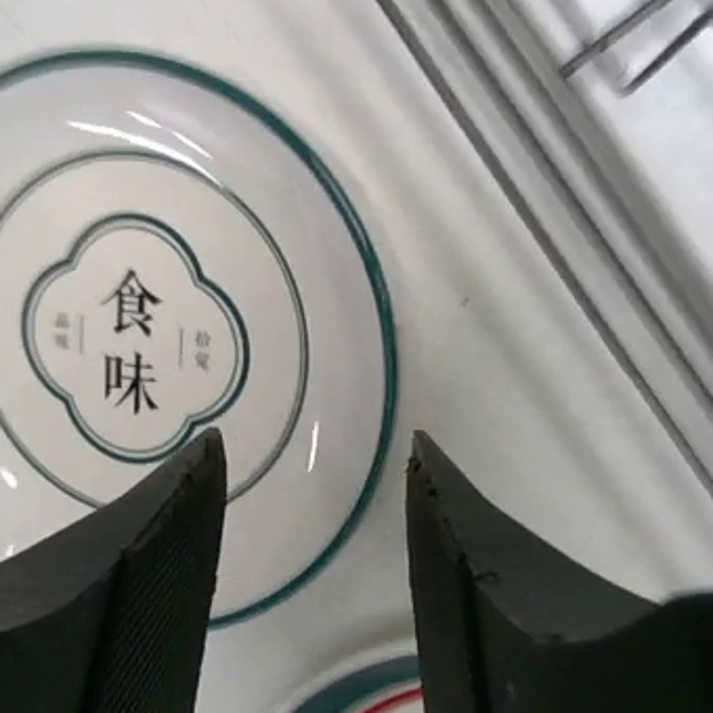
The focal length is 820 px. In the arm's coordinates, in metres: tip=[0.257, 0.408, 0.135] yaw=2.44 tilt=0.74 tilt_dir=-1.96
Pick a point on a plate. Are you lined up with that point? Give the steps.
Plate: pixel (122, 263)
Spot straight below the gripper: (434, 339)
Offset right in the image ≈ -0.112 m
Offset up in the image ≈ 0.022 m
Image right, in the arm's axes = (cos(yaw), sin(yaw)) = (cos(2.44), sin(2.44)) = (-0.764, 0.645)
Image up, in the arm's axes = (-sin(yaw), cos(yaw)) = (-0.645, -0.764)
Move = offset right × image right + offset up × image up = -0.112 × (-0.764, 0.645) + 0.022 × (-0.645, -0.764) = (0.071, -0.089) m
Goal = tip + move = (0.257, 0.408) + (0.071, -0.089) = (0.328, 0.319) m
Distance to move = √(0.071² + (-0.089)²) = 0.114 m
Lined up (within 0.02 m)? 0.114 ≥ 0.02, so no
